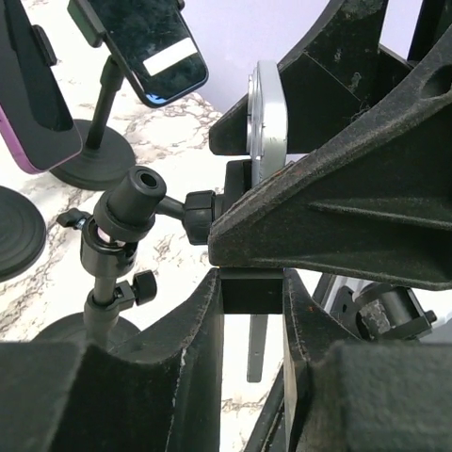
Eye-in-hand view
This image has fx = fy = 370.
Along the tool axis, the phone seen at (17, 87) sits beyond the tool tip by 124 mm.
For the fingers to line up with the phone seen at (17, 87), the hand should shift 145 mm to the left.
